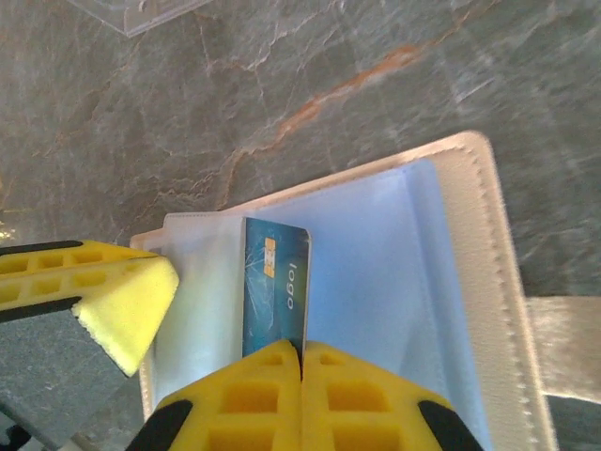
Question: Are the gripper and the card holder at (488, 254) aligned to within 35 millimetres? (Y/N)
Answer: N.

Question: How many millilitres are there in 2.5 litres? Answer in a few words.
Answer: 2,500 millilitres

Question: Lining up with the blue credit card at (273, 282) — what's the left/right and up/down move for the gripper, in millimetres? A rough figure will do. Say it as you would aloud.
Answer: Left by nine millimetres; up by ten millimetres.

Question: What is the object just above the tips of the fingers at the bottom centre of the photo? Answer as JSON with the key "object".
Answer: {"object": "blue plastic card"}

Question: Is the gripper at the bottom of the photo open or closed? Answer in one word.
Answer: Closed

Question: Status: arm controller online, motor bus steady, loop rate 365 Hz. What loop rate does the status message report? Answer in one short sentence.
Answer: The reported loop rate is 365 Hz.

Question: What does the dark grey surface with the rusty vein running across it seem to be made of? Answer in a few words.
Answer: Stone or stone-look tile

